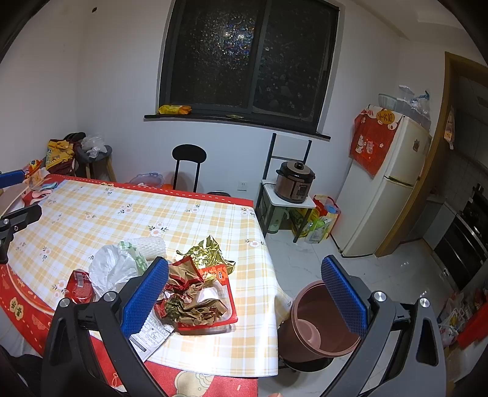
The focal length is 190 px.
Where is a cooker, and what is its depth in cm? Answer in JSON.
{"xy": [294, 182], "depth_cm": 130.0}
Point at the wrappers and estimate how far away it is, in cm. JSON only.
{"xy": [195, 293], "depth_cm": 33.2}
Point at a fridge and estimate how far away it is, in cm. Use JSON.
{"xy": [384, 189], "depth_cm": 113.5}
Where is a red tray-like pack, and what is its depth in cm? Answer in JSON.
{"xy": [231, 307], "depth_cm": 33.9}
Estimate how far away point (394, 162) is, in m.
1.012
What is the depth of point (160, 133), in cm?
132.8
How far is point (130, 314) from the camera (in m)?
0.060
